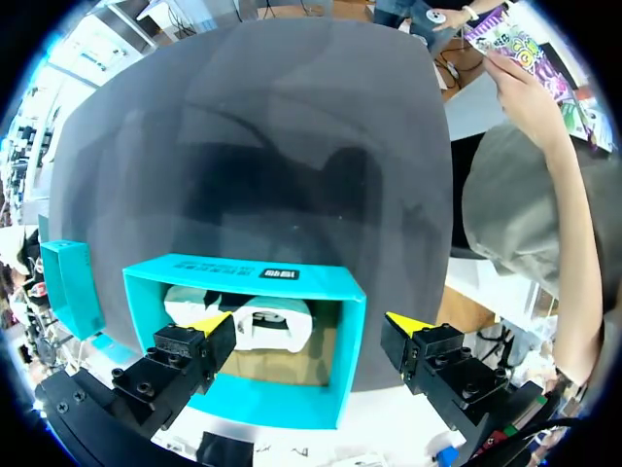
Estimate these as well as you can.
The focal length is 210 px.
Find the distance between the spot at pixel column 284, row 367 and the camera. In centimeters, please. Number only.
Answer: 38.7
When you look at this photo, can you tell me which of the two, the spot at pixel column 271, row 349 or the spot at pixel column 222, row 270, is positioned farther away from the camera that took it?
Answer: spot at pixel column 271, row 349
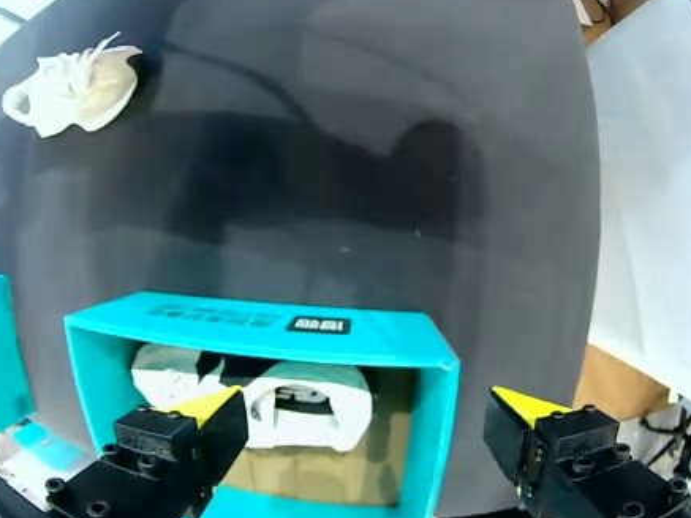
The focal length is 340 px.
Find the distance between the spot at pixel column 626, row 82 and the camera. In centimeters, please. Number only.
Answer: 64.3
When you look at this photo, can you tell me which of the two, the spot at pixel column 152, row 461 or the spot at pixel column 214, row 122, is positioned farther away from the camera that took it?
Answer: spot at pixel column 214, row 122
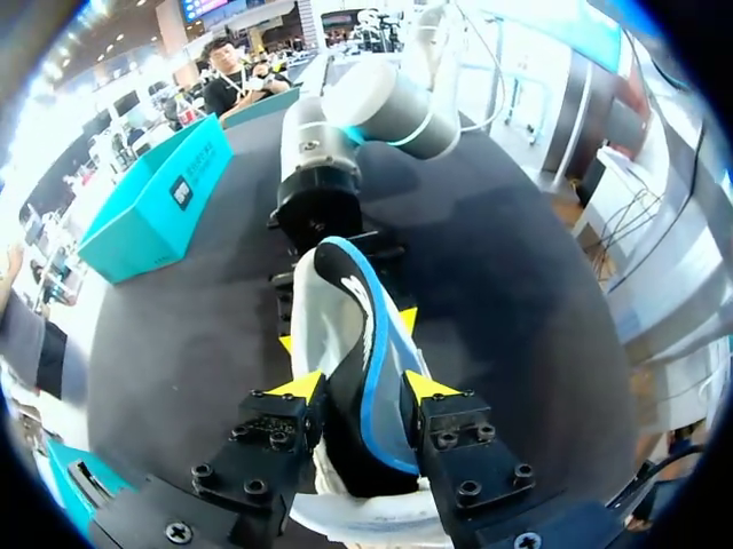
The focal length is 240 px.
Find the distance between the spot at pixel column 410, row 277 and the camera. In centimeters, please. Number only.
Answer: 27.2
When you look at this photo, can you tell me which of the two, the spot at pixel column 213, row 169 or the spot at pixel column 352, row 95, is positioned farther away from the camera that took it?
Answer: spot at pixel column 213, row 169
